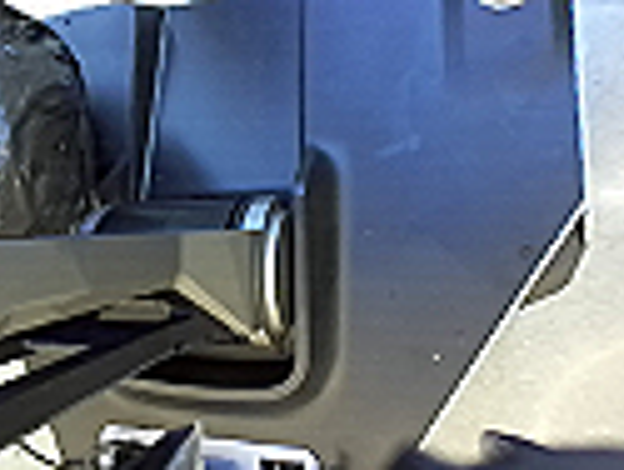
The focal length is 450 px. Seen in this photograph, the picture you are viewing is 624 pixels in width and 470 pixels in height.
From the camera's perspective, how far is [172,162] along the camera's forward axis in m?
0.478

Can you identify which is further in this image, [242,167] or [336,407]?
[242,167]

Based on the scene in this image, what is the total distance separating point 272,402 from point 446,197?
0.748 feet

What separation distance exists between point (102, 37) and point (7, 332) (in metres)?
0.439

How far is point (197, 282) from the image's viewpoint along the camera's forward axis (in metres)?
0.268

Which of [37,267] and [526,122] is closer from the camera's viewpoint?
[37,267]

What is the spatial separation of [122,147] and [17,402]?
14.03 inches

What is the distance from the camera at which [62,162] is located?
0.327m

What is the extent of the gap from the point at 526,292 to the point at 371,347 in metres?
0.129

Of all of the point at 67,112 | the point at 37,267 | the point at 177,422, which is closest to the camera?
the point at 37,267

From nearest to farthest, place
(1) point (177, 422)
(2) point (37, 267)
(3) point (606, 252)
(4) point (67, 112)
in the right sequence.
(2) point (37, 267)
(4) point (67, 112)
(1) point (177, 422)
(3) point (606, 252)

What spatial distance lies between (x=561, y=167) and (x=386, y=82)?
158mm

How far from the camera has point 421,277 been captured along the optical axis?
0.379 metres

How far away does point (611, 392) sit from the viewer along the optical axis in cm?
60.6

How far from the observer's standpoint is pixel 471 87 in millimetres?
390

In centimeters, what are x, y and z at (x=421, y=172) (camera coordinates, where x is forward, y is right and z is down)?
(39.0, 9.2, -5.3)

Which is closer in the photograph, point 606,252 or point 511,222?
point 511,222

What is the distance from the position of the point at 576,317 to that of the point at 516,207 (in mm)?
336

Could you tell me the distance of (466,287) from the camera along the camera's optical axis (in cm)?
37.3

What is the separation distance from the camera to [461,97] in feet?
1.281

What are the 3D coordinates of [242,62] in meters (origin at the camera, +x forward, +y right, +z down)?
(0.482, -0.076, -0.186)

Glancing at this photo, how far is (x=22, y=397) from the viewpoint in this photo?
0.162 meters

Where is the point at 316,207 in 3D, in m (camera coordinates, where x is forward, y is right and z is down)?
(0.397, 0.004, -0.024)
